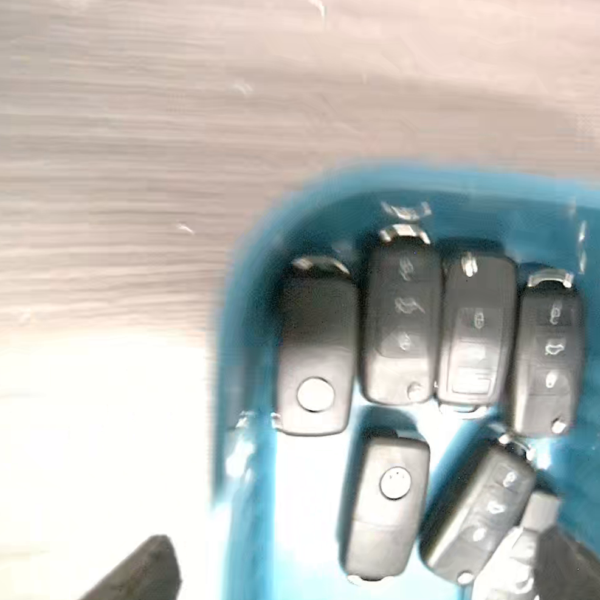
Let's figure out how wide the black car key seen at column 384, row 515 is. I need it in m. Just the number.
0.030
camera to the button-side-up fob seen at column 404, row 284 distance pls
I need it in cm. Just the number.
15.8
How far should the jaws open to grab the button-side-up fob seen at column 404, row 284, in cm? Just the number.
3.0
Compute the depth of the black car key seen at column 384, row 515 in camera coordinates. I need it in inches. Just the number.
6.8
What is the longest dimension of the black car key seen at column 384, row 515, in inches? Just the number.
2.4
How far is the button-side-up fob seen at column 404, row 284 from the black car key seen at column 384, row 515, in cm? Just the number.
9.1
